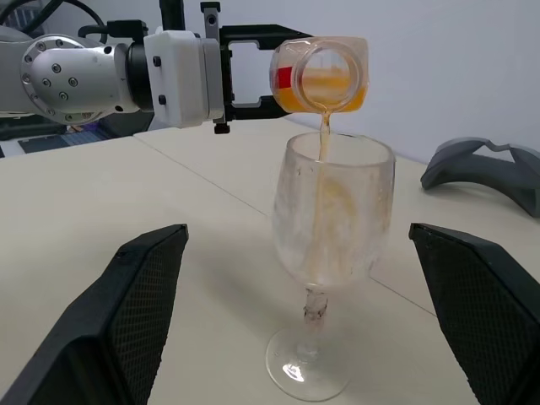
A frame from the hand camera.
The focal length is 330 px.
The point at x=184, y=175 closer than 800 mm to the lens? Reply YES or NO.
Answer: YES
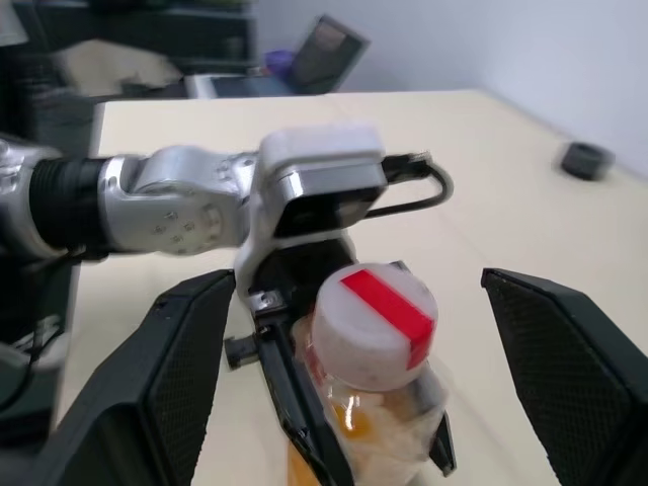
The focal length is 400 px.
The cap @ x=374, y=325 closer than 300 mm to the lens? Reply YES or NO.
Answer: YES
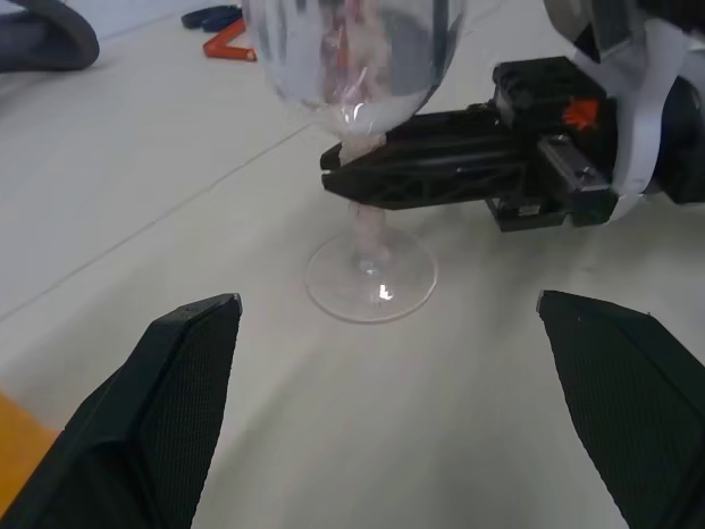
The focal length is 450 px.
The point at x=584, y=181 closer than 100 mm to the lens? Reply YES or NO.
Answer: NO
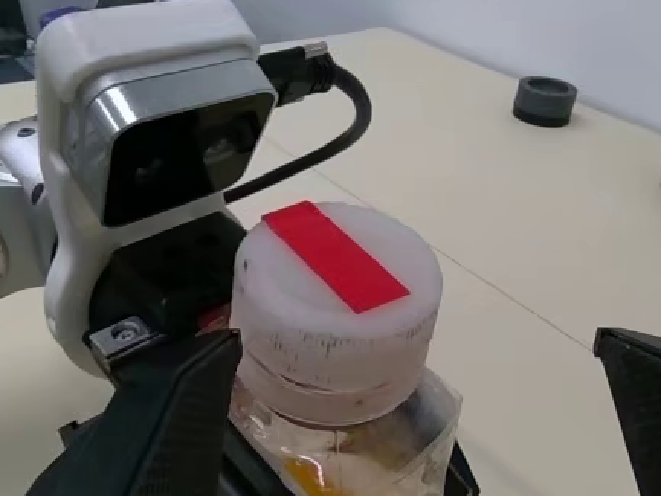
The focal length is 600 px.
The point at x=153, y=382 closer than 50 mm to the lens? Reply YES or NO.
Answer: NO
